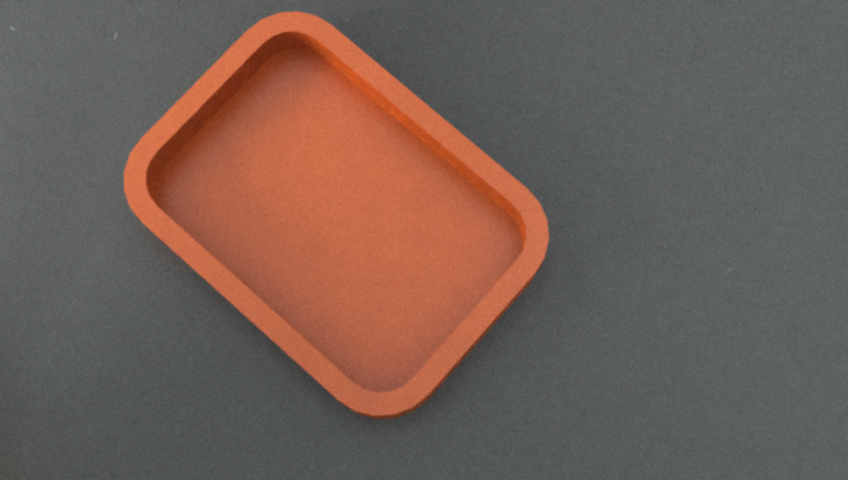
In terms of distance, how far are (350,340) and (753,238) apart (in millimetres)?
135

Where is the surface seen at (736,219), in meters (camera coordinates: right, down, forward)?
(0.102, -0.007, 0.357)

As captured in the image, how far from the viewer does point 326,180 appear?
1.175 feet

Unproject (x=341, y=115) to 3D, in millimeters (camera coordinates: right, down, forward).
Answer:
(-27, -41, 363)

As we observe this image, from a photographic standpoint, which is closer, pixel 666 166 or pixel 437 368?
pixel 437 368

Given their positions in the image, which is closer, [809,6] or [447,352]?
[447,352]

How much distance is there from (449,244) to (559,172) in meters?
0.044

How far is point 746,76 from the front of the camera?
368 millimetres

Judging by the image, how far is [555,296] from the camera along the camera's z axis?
35.2 centimetres

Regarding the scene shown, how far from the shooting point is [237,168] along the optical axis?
1.179 feet

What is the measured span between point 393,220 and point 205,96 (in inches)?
2.85

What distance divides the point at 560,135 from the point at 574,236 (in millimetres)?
35

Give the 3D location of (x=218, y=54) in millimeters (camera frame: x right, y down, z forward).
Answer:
(-70, -63, 371)

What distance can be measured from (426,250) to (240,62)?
8.6 cm

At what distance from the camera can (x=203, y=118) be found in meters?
0.358

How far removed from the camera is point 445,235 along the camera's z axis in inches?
13.93

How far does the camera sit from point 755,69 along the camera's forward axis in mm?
369

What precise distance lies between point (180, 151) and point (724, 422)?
19.6 cm

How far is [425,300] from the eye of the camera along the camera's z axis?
34.9 cm

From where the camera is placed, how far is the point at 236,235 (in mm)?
354

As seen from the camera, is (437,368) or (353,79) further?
(353,79)
